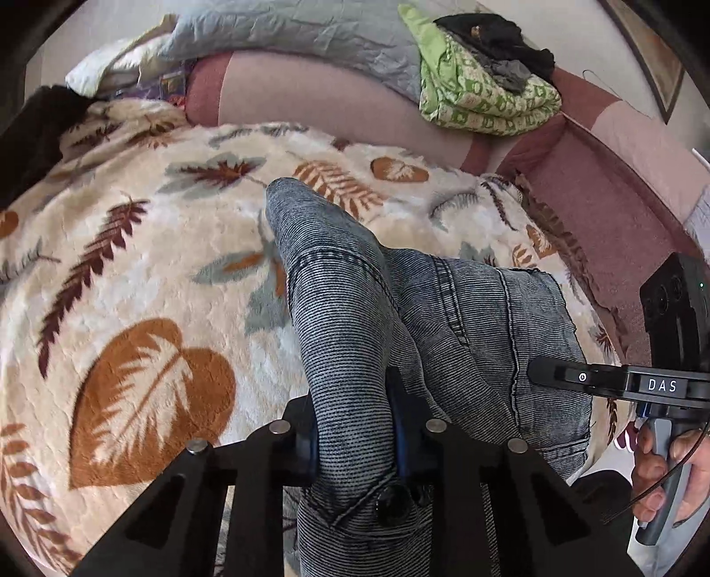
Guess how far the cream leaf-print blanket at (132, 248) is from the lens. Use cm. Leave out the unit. 20
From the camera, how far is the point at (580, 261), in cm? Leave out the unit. 52
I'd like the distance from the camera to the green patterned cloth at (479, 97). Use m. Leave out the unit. 0.40
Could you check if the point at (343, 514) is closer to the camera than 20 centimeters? yes
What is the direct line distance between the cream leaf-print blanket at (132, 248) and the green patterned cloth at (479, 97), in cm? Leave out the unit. 65
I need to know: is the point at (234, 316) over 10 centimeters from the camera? yes
